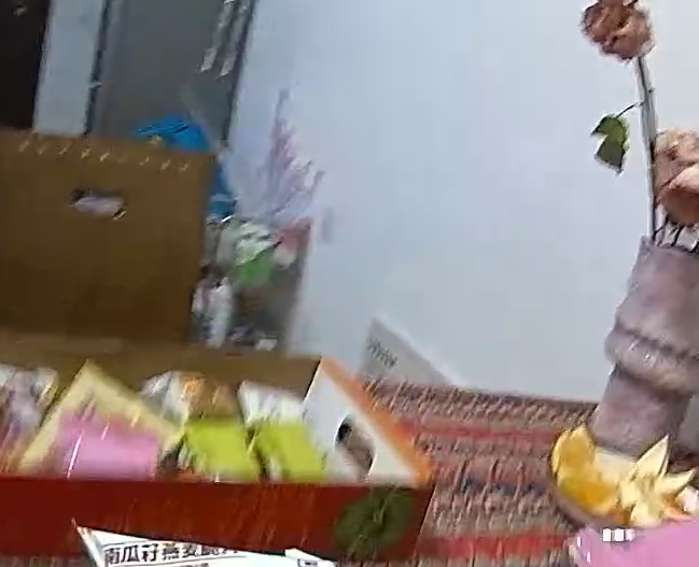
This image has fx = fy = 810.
(1) The surface at <40, 116> and the surface at <385, 114>: which one is nearer to the camera? Format: JSON
Solution: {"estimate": "surface at <385, 114>"}
(2) dist the surface at <241, 295> to the surface at <437, 34> in m? Format: JSON
Solution: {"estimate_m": 0.98}
(3) Please identify which of the surface at <214, 328> and the surface at <379, 305> is nearest the camera. Format: JSON
Solution: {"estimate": "surface at <379, 305>"}
(4) For this image, is the surface at <271, 0> less than 5.7 m away from the camera? Format: JSON
Solution: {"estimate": true}
(5) Which of the surface at <241, 295> and the surface at <437, 34> is the camera farther from? Format: JSON
Solution: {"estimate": "surface at <241, 295>"}
(6) Checking: how far is the surface at <271, 0> from the surface at <385, 114> in m? Format: JSON
Solution: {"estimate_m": 1.23}
